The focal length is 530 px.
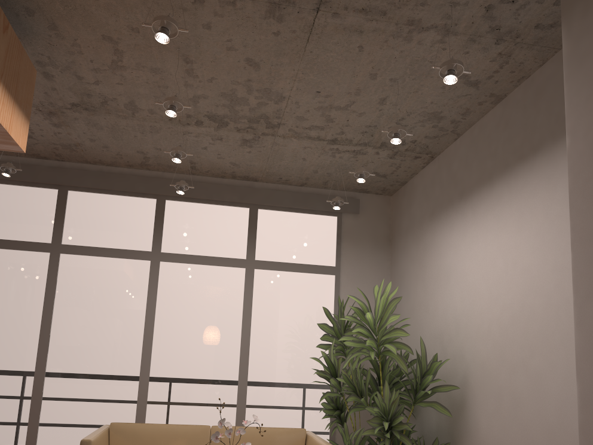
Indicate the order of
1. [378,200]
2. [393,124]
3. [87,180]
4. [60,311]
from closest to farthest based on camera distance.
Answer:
[393,124] < [60,311] < [87,180] < [378,200]

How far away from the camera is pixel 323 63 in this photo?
373 cm

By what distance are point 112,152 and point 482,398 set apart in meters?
4.15

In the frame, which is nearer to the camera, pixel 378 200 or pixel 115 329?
pixel 115 329

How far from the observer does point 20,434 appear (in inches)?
196

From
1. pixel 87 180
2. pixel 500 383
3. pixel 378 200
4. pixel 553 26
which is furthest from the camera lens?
pixel 378 200

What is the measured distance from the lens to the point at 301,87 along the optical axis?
404 cm

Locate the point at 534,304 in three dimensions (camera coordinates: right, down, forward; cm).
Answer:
(153, 53, 337)

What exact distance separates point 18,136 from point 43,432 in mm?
3197

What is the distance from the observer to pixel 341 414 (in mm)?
4867

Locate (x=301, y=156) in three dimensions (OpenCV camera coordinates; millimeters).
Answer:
(50, -646, 5309)

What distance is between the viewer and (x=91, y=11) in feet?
10.9

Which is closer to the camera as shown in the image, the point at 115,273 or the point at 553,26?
the point at 553,26

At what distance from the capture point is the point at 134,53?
147 inches

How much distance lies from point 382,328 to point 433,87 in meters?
1.87

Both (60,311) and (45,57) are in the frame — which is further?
(60,311)

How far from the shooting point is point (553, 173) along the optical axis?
11.1ft

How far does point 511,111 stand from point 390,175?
1.86 meters

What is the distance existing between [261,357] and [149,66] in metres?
3.14

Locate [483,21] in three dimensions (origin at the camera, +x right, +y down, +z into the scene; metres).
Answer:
(1.10, -1.17, 3.24)

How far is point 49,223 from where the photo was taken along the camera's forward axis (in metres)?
5.55

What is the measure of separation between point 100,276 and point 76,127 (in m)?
1.54

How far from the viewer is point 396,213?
6123 millimetres
